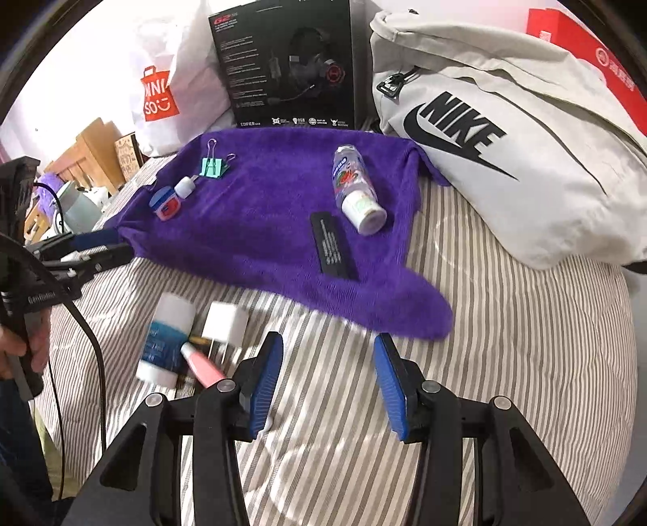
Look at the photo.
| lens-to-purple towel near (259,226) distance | 0.237 m. |
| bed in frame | Yes. |
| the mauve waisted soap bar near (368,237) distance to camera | No mauve waisted soap bar visible. |
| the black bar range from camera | 0.200 m. |
